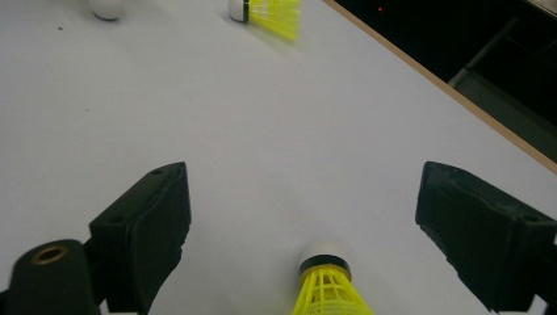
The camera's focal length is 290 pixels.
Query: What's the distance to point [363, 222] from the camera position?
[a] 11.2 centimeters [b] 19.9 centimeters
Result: [b] 19.9 centimeters
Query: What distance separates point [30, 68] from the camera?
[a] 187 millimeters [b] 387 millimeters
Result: [a] 187 millimeters
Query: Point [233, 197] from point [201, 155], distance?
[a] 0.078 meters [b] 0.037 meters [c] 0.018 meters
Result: [b] 0.037 meters
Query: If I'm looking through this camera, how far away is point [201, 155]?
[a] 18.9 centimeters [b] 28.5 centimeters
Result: [a] 18.9 centimeters
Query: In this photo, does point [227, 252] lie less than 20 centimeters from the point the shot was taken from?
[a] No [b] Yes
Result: [b] Yes
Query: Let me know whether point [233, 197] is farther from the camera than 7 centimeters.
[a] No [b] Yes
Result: [b] Yes
